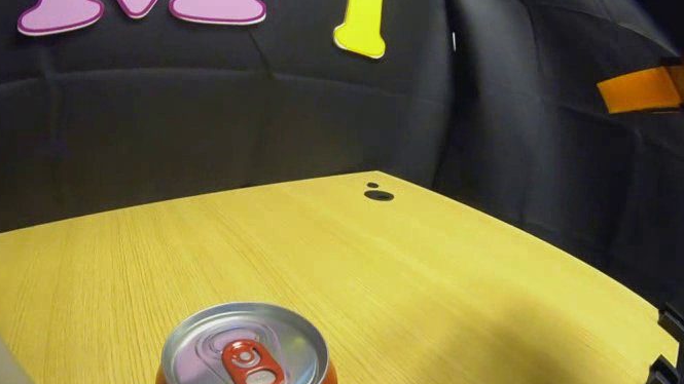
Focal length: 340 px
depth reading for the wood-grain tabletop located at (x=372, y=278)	33.6 centimetres.
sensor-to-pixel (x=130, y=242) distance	33.6 centimetres.
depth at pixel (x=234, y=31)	42.4 centimetres.
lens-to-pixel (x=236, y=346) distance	8.8 centimetres.
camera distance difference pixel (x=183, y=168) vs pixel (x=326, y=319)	20.5 centimetres.
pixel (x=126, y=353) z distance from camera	17.8 centimetres.
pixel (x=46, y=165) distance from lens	31.5 centimetres.
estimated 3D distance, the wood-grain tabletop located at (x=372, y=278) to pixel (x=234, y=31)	43.1 centimetres.
